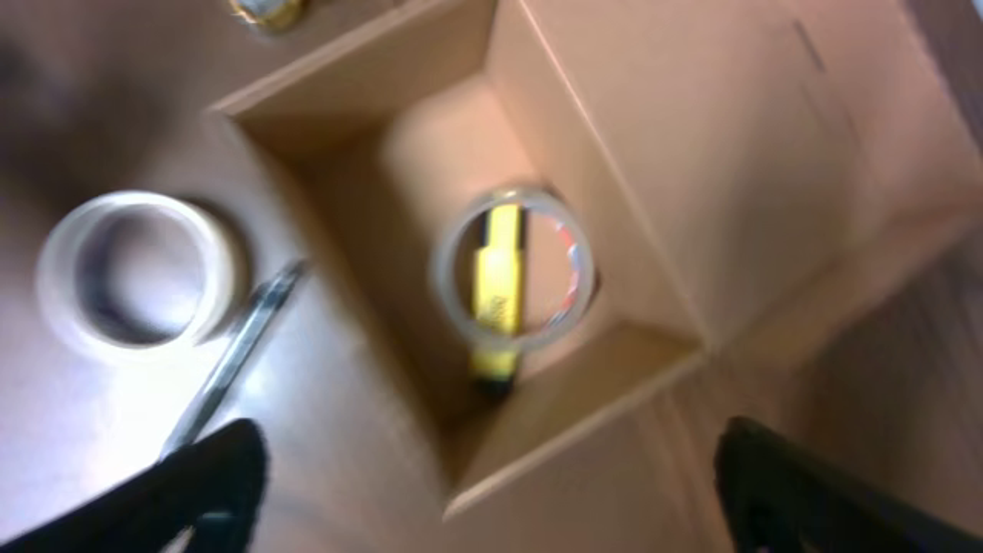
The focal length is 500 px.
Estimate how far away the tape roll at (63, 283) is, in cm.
27.1
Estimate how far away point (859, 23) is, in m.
0.22
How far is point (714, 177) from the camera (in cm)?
22.2
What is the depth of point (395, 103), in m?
0.28
